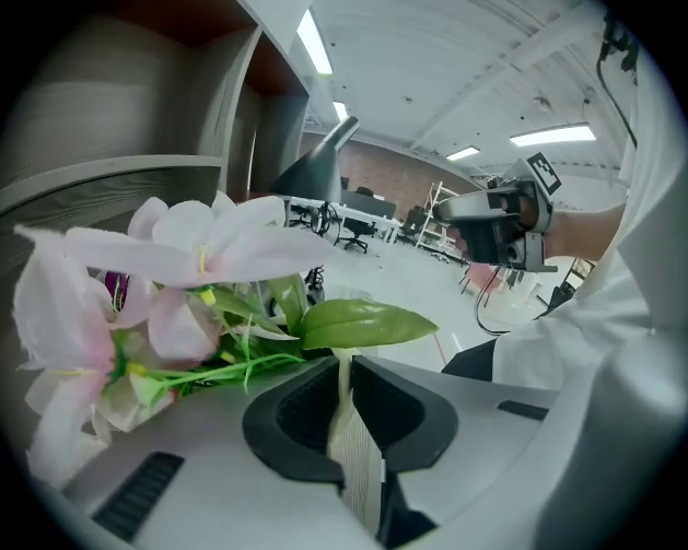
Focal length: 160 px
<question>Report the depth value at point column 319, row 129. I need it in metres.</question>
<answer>3.58 meters, roughly.</answer>
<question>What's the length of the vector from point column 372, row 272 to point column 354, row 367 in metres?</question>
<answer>Estimated: 2.36 meters.</answer>
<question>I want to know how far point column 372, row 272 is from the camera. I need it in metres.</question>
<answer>2.41 meters.</answer>
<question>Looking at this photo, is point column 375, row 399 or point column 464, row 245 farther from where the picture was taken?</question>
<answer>point column 464, row 245</answer>
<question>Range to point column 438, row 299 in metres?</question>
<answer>The camera is 2.21 meters from point column 438, row 299.</answer>
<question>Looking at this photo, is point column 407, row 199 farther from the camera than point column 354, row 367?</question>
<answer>yes</answer>
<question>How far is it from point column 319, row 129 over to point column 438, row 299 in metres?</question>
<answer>My estimate is 4.93 meters.</answer>
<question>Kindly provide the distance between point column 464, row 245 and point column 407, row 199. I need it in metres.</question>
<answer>My estimate is 4.87 meters.</answer>
